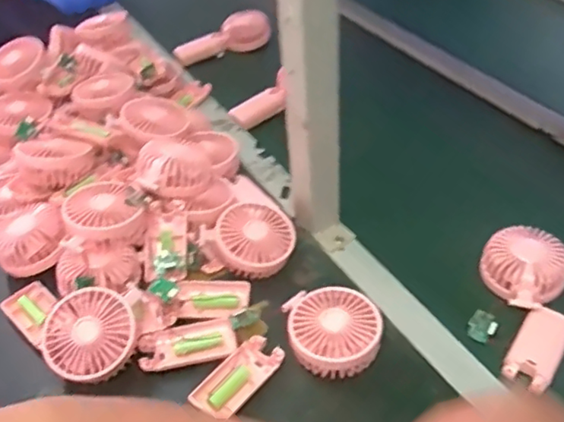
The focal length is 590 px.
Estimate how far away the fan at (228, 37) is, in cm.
109.9
